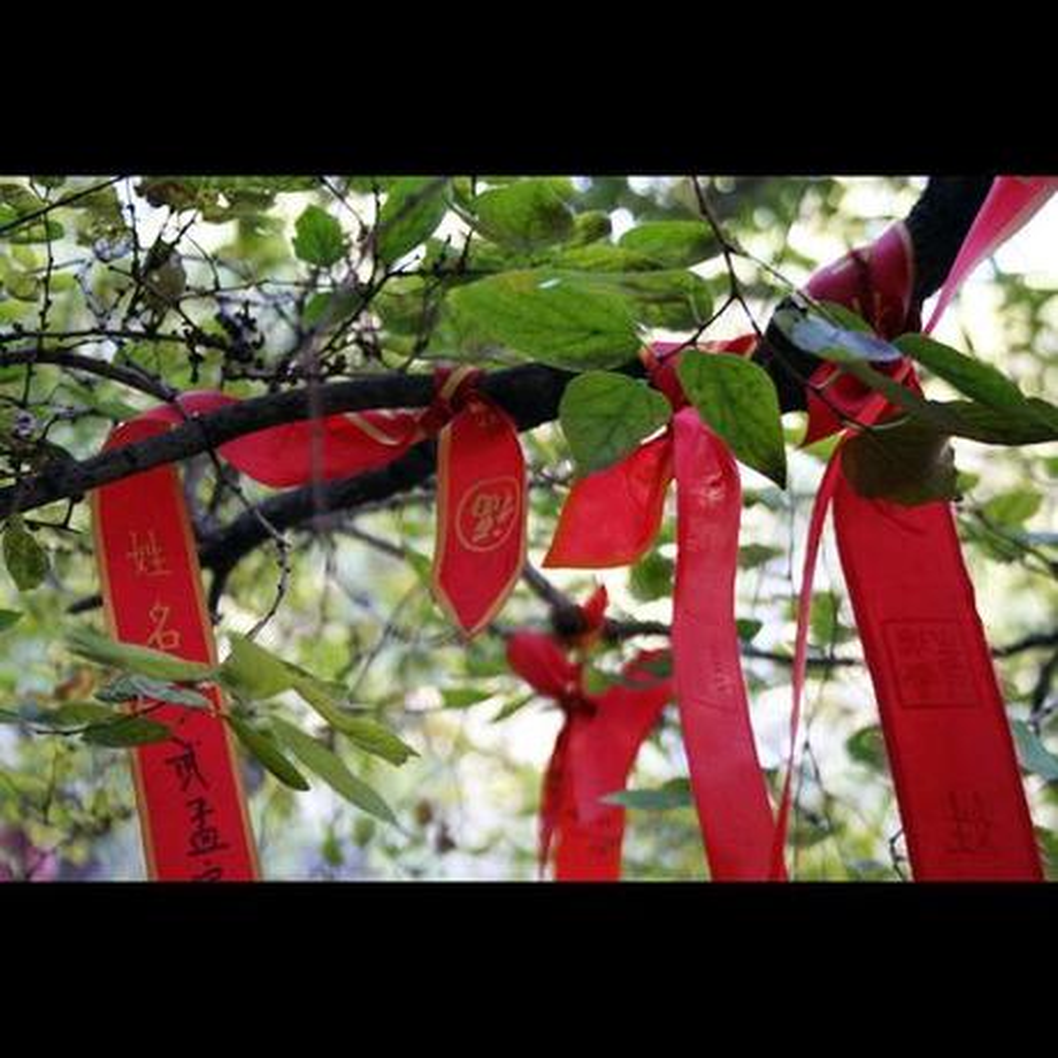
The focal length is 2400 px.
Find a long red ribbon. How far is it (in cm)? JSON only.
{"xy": [918, 640], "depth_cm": 144.5}
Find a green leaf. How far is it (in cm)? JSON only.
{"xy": [553, 318], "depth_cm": 123.4}
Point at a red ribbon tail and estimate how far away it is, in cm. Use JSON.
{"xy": [714, 658], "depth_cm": 146.1}
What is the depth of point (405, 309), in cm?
164.1
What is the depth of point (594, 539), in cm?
155.3
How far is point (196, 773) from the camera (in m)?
1.49
